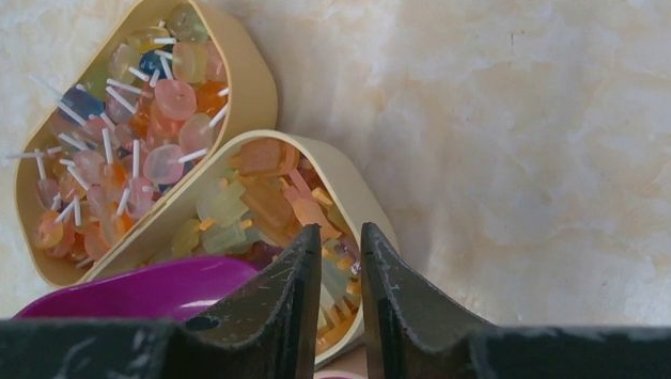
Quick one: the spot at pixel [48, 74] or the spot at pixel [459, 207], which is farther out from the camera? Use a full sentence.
Between the spot at pixel [459, 207] and the spot at pixel [48, 74], the object deeper in the scene is the spot at pixel [48, 74].
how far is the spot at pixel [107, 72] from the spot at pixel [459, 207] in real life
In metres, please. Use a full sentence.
The actual distance between the spot at pixel [459, 207] and the spot at pixel [107, 72] is close to 0.206m.
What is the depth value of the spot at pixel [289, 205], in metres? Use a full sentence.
The camera's distance to the spot at pixel [289, 205] comes out to 0.204m.
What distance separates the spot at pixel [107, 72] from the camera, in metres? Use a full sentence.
The estimated depth of the spot at pixel [107, 72] from the camera is 0.260m.
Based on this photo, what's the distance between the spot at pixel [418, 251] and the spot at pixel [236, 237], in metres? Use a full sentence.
Between the spot at pixel [418, 251] and the spot at pixel [236, 237], the distance is 0.088m.
